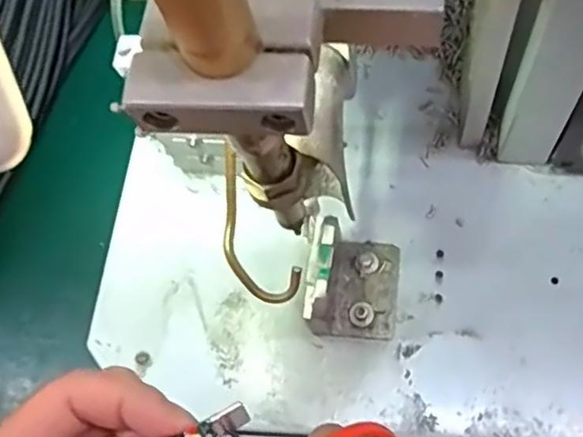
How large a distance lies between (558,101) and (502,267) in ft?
0.30

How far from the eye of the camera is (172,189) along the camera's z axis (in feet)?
1.20

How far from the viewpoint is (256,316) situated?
1.086 ft

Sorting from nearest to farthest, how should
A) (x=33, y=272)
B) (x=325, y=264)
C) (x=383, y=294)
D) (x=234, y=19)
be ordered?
1. (x=234, y=19)
2. (x=325, y=264)
3. (x=383, y=294)
4. (x=33, y=272)

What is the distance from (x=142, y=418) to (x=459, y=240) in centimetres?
19.0

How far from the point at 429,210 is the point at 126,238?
0.546ft

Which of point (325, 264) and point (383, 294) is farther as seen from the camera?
point (383, 294)

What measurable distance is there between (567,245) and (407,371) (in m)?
0.11

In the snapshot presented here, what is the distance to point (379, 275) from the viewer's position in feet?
1.07

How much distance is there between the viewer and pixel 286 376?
318 mm

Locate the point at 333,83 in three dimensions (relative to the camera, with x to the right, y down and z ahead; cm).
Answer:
(1.6, -5.0, 23.3)

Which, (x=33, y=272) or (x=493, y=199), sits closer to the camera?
(x=493, y=199)

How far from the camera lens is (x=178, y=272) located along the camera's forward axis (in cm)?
34.7

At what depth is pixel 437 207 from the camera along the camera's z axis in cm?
33.8

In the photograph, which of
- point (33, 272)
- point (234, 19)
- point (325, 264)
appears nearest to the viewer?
point (234, 19)

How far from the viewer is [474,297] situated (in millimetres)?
318

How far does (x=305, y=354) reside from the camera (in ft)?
1.05

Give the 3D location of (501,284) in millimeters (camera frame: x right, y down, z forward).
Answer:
(110, 35, 318)

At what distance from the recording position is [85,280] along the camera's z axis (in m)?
0.36

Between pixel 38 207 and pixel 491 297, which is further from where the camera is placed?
pixel 38 207

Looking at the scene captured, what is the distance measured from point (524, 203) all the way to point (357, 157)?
0.318 ft

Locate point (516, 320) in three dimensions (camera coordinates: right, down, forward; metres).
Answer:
(0.115, 0.052, 0.311)

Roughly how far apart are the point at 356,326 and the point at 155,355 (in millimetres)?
103
